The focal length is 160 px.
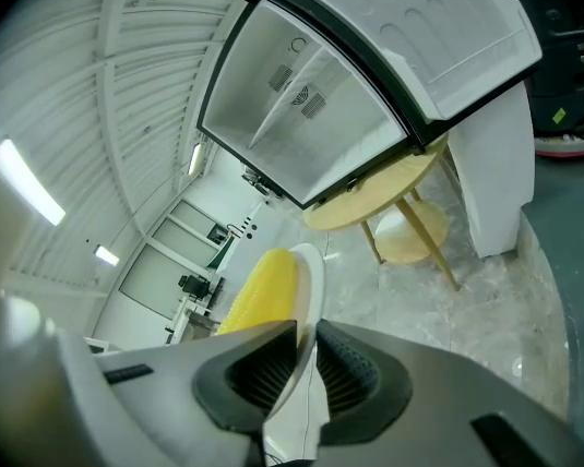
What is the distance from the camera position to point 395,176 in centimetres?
32.9

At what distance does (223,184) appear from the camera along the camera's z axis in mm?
4999

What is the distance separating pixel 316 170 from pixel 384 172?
12.79 inches

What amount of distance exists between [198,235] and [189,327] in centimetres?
403.2

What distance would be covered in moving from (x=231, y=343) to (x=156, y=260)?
239.69 inches

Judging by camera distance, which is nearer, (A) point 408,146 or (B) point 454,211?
(A) point 408,146

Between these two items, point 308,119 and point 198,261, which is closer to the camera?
point 308,119

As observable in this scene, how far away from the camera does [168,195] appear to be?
4515 millimetres

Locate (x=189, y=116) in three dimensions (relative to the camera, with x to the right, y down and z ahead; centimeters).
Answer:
(-212.1, -239.8, 276.8)

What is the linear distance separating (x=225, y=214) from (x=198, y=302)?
2.863 metres

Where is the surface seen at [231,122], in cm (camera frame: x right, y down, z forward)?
(-21.0, -38.0, 50.6)

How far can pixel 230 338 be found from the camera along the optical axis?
7.7cm

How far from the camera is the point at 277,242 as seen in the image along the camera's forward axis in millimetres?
2846

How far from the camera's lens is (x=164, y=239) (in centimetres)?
463.6

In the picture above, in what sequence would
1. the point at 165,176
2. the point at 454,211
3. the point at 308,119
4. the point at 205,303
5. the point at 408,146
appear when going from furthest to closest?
1. the point at 205,303
2. the point at 165,176
3. the point at 454,211
4. the point at 308,119
5. the point at 408,146

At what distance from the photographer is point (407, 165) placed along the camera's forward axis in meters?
0.313

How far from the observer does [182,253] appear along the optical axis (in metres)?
4.822

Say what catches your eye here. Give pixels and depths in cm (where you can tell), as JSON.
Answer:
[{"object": "corn", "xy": [260, 291], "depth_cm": 12.7}, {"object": "plate", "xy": [311, 284]}]
